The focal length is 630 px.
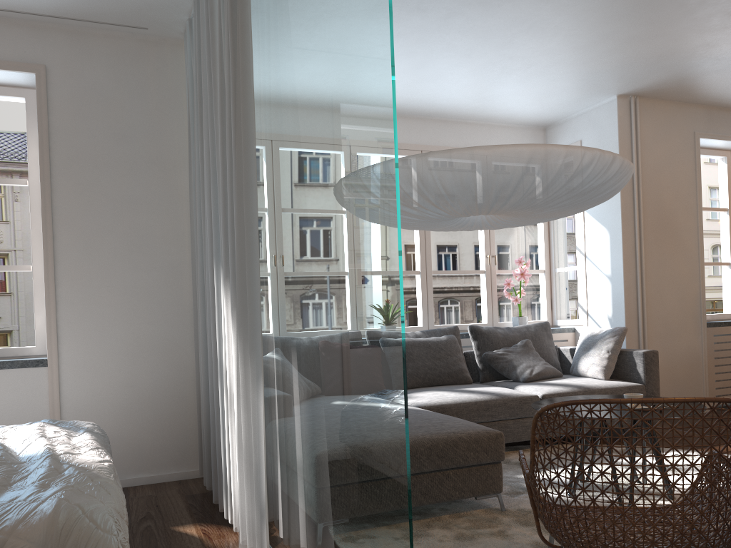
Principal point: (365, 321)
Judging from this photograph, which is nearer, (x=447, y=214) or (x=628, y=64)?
(x=447, y=214)

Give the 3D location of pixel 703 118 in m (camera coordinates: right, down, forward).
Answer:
(3.08, -1.85, 5.75)

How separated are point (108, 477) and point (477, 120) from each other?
4.95 m

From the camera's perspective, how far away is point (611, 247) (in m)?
5.50

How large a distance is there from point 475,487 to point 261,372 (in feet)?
4.13

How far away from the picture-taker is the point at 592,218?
18.7ft

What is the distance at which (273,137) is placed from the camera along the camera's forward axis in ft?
7.91

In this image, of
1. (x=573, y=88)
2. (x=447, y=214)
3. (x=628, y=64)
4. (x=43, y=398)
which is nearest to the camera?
(x=447, y=214)

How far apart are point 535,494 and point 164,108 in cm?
326

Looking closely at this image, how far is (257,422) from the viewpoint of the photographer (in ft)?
7.82

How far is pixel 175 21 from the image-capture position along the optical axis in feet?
12.3

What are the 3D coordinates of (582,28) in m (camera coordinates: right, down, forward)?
(1.40, -1.89, 4.07)

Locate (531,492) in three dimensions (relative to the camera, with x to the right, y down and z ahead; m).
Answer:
(0.55, 0.57, 2.11)

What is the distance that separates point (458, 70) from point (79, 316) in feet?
10.4

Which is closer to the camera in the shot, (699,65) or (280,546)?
(280,546)

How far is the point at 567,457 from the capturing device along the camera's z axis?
4.15m

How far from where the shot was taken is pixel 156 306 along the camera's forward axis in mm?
3949

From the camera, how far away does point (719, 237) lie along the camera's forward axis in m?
45.9

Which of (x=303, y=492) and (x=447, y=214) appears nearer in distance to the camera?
(x=303, y=492)

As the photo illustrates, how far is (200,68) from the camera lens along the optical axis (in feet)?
11.2

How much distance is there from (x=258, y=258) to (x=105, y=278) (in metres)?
1.85

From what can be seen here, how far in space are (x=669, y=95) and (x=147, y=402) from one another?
4907 millimetres

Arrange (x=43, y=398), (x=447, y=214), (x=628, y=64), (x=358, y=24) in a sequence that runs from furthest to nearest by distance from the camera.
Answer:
(x=628, y=64)
(x=43, y=398)
(x=447, y=214)
(x=358, y=24)
